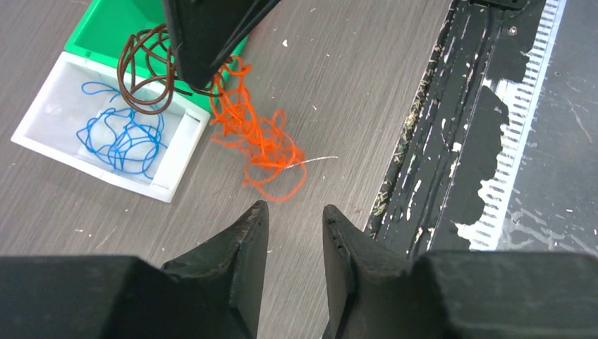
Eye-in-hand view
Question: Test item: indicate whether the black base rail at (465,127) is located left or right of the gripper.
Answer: Right

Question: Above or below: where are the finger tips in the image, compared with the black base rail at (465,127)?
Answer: Below

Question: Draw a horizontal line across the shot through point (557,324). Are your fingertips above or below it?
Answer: Above

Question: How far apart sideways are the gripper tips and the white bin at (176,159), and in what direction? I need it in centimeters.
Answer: Left by 14.2 centimeters

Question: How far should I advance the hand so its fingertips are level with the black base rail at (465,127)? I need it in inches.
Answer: 7.9 inches

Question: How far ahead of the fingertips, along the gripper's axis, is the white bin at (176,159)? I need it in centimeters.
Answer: 16.0 centimeters

